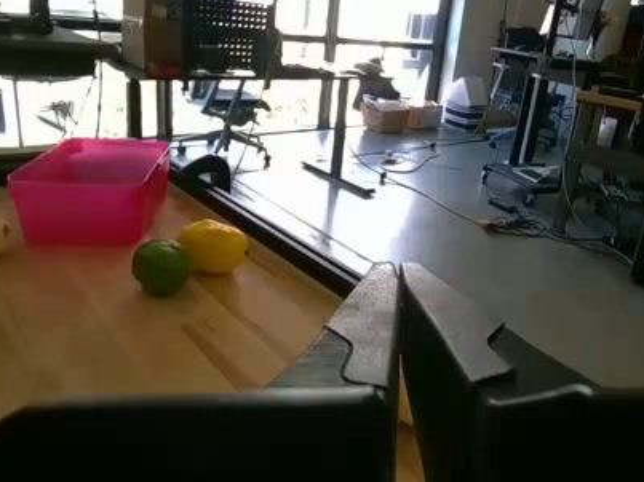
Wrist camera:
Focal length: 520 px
Should a centred tool travel towards or away from the left side of the frame to grab the green fruit seen at <163, 267>?
towards

Is the right half of the image free of the yellow fruit seen at <213, 241>?
yes

Would a sideways shift to the camera's right take the gripper away from or toward the yellow fruit seen at <213, 241>?
away from

If the green fruit seen at <163, 267> were pushed a little toward the left edge of the frame, would it get farther from the centre?
yes

